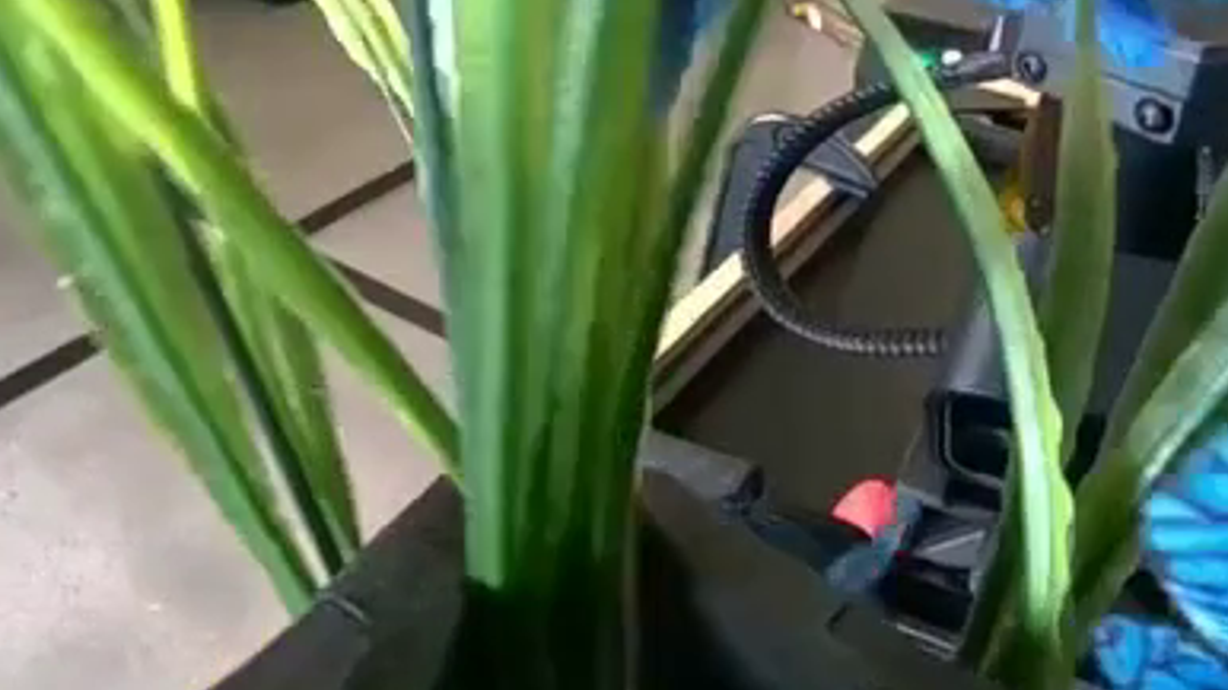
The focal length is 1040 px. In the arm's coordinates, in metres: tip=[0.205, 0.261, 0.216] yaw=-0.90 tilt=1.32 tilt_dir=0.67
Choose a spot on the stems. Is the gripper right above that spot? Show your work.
Stems: pixel (542, 240)
Going straight down, the gripper lands at: (566, 522)
Offset right in the image ≈ -0.004 m
Offset up in the image ≈ -0.010 m, after correcting for the viewing angle (in raw pixels, the point is above the landing spot)
Image right, in the arm's axes = (cos(yaw), sin(yaw)) = (cos(-0.90), sin(-0.90)) = (0.622, -0.783)
Image up, in the arm's axes = (-sin(yaw), cos(yaw)) = (0.783, 0.622)
Move = offset right · image right + offset up · image up = -0.004 · (0.622, -0.783) + (-0.010) · (0.783, 0.622) = (-0.010, -0.003) m
Target = tip + move = (0.205, 0.261) + (-0.010, -0.003) = (0.195, 0.258) m
Length of the move = √((-0.010)² + (-0.003)²) = 0.010 m
Lined up (within 0.02 m)? 0.010 < 0.02, so yes
